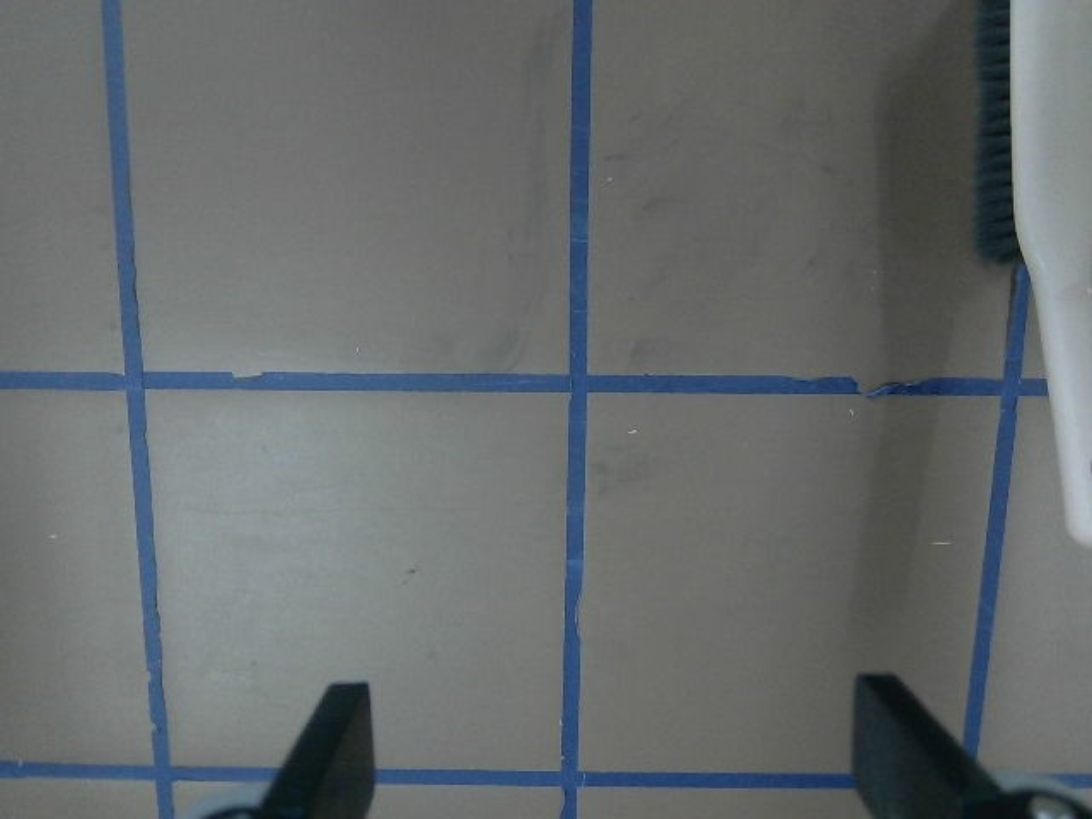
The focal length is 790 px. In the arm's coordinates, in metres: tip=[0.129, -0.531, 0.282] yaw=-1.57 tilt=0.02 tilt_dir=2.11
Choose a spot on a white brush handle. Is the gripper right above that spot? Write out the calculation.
White brush handle: pixel (1051, 29)
Spot straight below the gripper: (579, 461)
Offset right in the picture ≈ 0.216 m
Offset up in the picture ≈ 0.206 m
Picture right, in the arm's axes = (cos(yaw), sin(yaw)) = (cos(-1.57), sin(-1.57)) = (0.001, -1.000)
Picture up, in the arm's axes = (-sin(yaw), cos(yaw)) = (1.000, 0.001)
Move = offset right × picture right + offset up × picture up = 0.216 × (0.001, -1.000) + 0.206 × (1.000, 0.001) = (0.206, -0.216) m
Goal = tip + move = (0.129, -0.531) + (0.206, -0.216) = (0.335, -0.747) m
Distance to move = √(0.206² + (-0.216)²) = 0.298 m
Lined up (within 0.02 m)? 0.298 ≥ 0.02, so no
